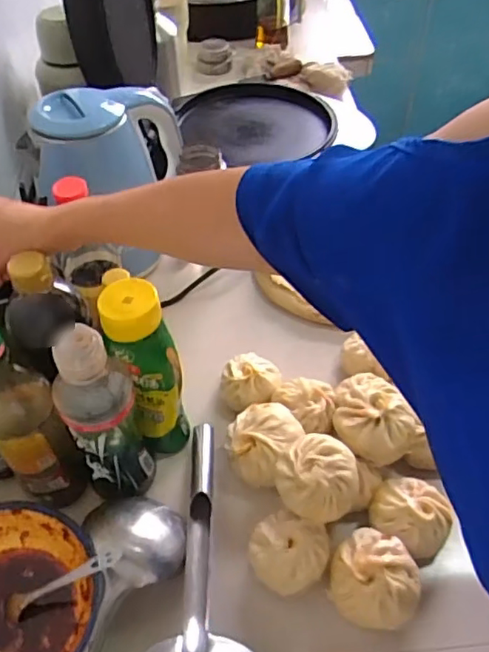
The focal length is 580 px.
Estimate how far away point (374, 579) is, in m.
0.503
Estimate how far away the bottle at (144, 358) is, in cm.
57.4
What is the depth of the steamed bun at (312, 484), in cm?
55.6
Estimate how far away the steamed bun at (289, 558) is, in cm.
54.8
